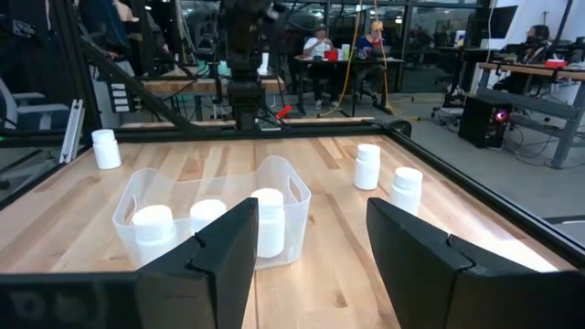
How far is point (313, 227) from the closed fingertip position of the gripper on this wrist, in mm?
308

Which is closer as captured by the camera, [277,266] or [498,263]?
[498,263]

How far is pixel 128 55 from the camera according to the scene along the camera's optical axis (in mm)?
1710

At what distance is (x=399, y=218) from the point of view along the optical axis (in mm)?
86

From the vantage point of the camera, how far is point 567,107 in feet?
8.414

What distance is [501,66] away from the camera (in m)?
3.059

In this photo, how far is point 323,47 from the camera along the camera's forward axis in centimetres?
386.1

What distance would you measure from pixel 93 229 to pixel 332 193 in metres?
0.352

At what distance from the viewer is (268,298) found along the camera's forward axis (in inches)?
11.60

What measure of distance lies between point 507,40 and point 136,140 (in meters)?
4.058

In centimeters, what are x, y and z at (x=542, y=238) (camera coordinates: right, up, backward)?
(32.2, -9.3, -37.4)

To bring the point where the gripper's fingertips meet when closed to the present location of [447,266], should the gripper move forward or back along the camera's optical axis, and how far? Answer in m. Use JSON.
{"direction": "back", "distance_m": 0.047}

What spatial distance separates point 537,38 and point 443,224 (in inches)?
148.02

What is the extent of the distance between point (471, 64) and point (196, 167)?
4.023m

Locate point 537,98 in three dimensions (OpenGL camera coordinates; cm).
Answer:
(232.7, 62.4, -275.3)

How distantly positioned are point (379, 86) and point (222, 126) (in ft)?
14.776

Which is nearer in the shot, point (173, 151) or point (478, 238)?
point (478, 238)

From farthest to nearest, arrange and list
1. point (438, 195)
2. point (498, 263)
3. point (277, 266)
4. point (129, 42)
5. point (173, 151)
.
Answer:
point (129, 42) > point (173, 151) > point (438, 195) > point (277, 266) > point (498, 263)

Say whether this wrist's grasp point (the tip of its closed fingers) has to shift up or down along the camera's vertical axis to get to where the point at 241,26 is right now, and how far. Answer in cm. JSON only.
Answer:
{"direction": "up", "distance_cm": 26.9}

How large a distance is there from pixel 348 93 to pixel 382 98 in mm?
604

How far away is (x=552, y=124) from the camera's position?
3096 millimetres

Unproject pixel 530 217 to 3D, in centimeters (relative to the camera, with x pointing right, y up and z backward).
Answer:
(32.8, -7.3, -40.0)

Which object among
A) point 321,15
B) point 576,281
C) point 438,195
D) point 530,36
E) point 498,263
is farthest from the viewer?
point 321,15

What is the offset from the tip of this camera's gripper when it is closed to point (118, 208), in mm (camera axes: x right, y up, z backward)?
(-187, -27, -194)

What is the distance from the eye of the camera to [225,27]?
0.547m

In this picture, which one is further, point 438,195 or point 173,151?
point 173,151

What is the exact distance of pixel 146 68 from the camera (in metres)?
1.730
